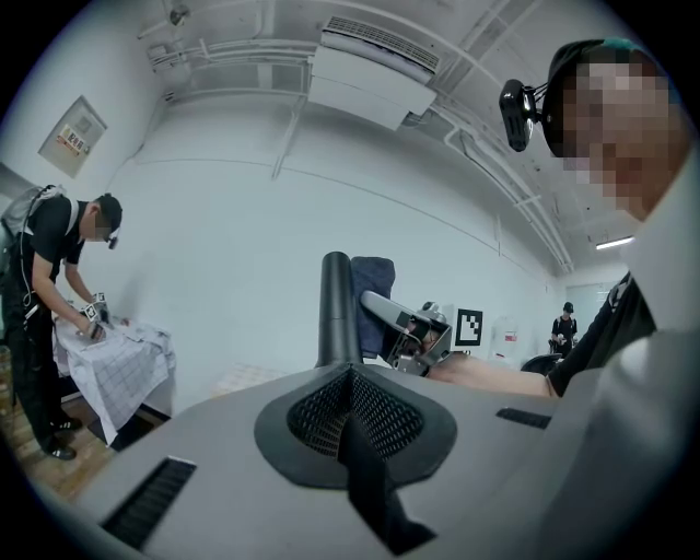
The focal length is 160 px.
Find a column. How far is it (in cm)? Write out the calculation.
Position in the image: (337, 308)
Edge pixels: (319, 309), (354, 309)
Apparent size = 354 − 319 = 35 px
Real size ≈ 3.7 cm
Distance from the camera = focal length × real size ÷ apparent size = 160 × 3.7 ÷ 35 = 16.9 cm
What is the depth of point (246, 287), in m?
0.950
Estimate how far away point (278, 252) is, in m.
1.026
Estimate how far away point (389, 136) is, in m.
1.433
